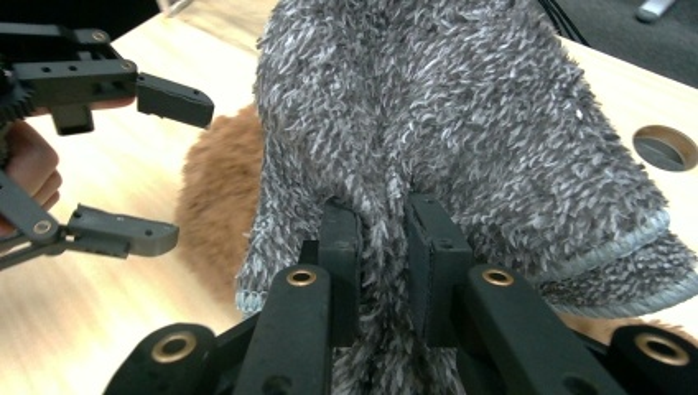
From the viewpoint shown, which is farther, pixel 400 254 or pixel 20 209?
pixel 20 209

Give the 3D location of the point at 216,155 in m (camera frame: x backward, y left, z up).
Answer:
(-0.320, 0.118, 0.037)

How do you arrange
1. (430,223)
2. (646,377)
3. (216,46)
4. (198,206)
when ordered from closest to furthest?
(646,377) → (430,223) → (198,206) → (216,46)

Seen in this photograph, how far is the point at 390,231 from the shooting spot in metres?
0.092

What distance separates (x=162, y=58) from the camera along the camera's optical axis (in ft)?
1.341

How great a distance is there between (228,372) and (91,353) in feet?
0.879

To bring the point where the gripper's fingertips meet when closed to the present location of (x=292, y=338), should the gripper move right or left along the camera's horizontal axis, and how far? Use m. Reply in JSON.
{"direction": "left", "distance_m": 0.017}

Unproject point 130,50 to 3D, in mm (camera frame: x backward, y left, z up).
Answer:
(-421, 258, 174)

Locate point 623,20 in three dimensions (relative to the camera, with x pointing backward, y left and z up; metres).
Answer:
(-1.314, -1.017, 0.654)

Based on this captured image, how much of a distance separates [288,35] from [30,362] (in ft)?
1.013

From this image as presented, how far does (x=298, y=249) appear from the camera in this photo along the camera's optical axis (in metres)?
0.093

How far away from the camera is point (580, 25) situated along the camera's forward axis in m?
1.322

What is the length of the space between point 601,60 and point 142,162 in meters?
0.464

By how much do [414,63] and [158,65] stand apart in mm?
388

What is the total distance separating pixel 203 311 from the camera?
0.264m

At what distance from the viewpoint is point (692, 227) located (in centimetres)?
26.7

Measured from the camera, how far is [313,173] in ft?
0.311

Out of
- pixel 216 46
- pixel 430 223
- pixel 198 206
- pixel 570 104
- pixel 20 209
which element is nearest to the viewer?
pixel 430 223

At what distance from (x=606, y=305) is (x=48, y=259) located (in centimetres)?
37.7

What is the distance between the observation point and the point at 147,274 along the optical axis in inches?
11.11

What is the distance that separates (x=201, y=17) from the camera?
439 millimetres

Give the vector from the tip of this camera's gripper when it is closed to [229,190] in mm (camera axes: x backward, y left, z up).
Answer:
(-190, 109, 12)

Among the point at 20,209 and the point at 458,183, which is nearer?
the point at 458,183

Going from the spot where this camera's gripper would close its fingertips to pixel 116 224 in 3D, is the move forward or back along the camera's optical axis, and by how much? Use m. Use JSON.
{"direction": "forward", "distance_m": 0.056}

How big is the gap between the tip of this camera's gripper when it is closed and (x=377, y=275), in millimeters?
28

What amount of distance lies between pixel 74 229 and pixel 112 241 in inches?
0.62

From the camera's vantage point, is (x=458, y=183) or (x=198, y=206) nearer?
(x=458, y=183)
